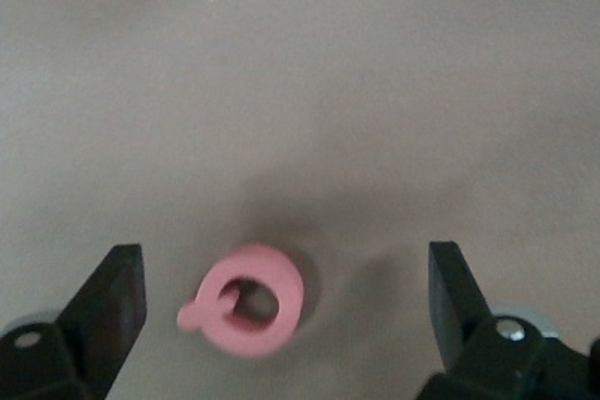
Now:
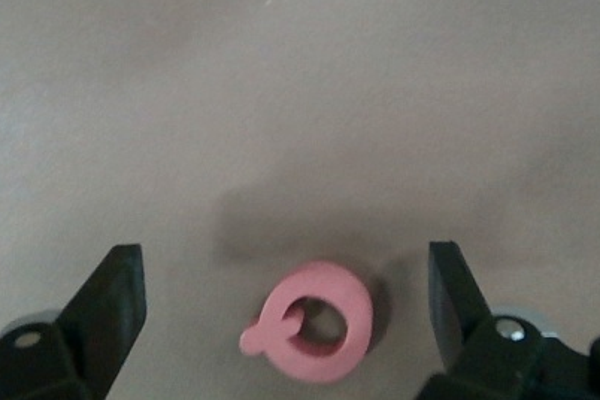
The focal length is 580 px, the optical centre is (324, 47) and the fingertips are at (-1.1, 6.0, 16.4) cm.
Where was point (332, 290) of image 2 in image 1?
[265, 271]
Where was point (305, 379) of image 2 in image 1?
[238, 354]
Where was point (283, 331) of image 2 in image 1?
[219, 308]
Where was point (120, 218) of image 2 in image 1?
[68, 200]
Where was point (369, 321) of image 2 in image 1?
[299, 300]
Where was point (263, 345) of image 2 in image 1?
[200, 321]
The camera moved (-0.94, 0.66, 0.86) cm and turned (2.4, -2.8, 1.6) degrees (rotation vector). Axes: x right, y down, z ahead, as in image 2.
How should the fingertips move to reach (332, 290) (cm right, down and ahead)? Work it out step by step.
Match in image 1: (265, 271)
Lens distortion: small
With the camera's turn undone = (265, 271) rotated by (-2.4, 2.8, -1.6) degrees = (299, 300)
Parallax in x = 299 − 332 = -33 px
Pixels from centre = 299 − 324 = -25 px
Depth = (focal length × move right − pixels from centre × move ahead) ÷ parallax = (580 × (-0.94) − (-25) × 0.86) ÷ (-33) = (-545.2 − (-21.5)) ÷ (-33) = -523.7 ÷ (-33) = 15.9 cm
Right of the camera = (x − centre x) × depth ÷ focal length = (332 − 324) × 15.9 ÷ 580 = 0.2 cm
Down from the camera = (y − centre y) × depth ÷ focal length = (290 − 47) × 15.9 ÷ 580 = 6.7 cm
Offset = (right, down, depth) − fingertips = (0.2, 6.7, 15.9) − (-1.1, 6.0, 16.4) = (1.3, 0.7, -0.5) cm
Would the fingertips close on that exact spot? yes
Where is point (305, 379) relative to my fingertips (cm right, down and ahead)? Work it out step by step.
Match in image 1: (238, 354)
Lens distortion: small
With the camera's turn undone = (238, 354) rotated by (-2.4, 2.8, -1.6) degrees = (274, 386)
Parallax in x = 274 − 305 = -31 px
Pixels from centre = 274 − 324 = -50 px
Depth = (focal length × move right − pixels from centre × move ahead) ÷ parallax = (580 × (-0.94) − (-50) × 0.86) ÷ (-31) = (-545.2 − (-43)) ÷ (-31) = -502.2 ÷ (-31) = 16.2 cm
Right of the camera = (x − centre x) × depth ÷ focal length = (305 − 324) × 16.2 ÷ 580 = -0.5 cm
Down from the camera = (y − centre y) × depth ÷ focal length = (379 − 47) × 16.2 ÷ 580 = 9.3 cm
Offset = (right, down, depth) − fingertips = (-0.5, 9.3, 16.2) − (-1.1, 6.0, 16.4) = (0.6, 3.3, -0.2) cm
Would the fingertips close on that exact spot? no
